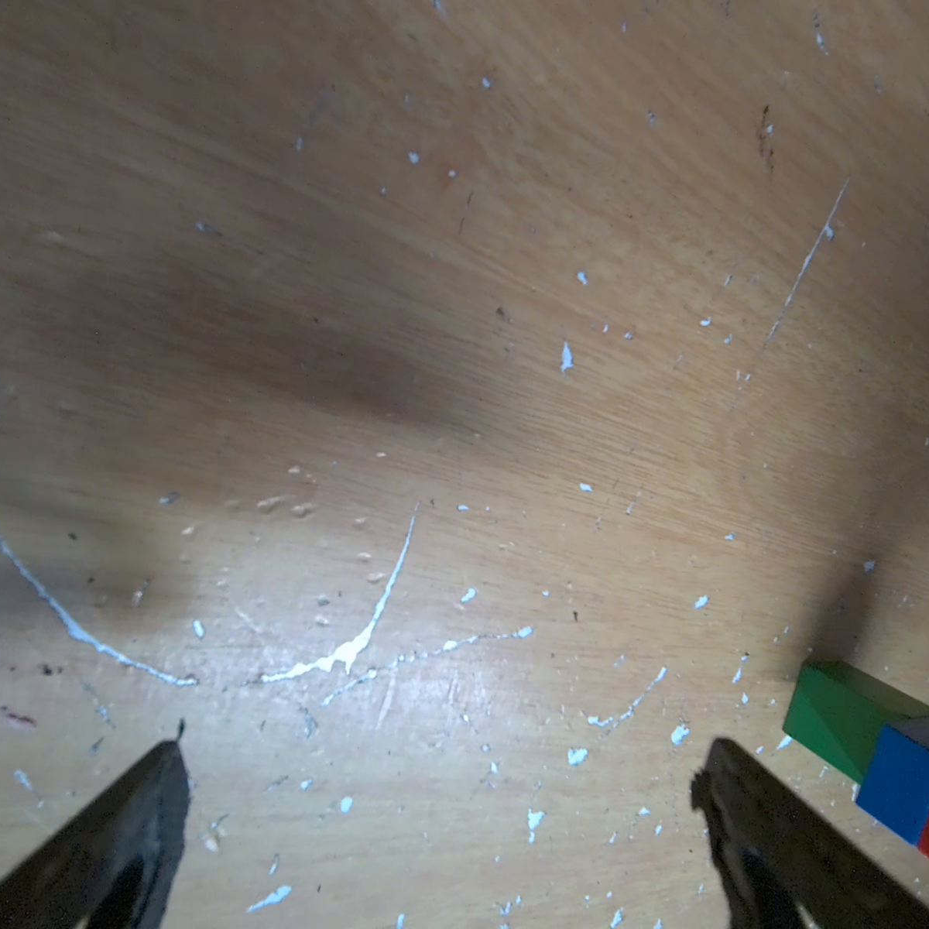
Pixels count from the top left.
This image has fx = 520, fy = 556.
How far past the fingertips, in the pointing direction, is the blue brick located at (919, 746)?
~2.3 inches.
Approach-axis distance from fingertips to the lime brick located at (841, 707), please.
~3.5 inches.
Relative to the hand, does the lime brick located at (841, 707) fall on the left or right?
Right.
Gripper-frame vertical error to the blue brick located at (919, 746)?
Down by 2.9 inches.
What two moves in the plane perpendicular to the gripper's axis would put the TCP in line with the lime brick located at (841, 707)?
Right by 6.6 inches / down by 3.6 inches.
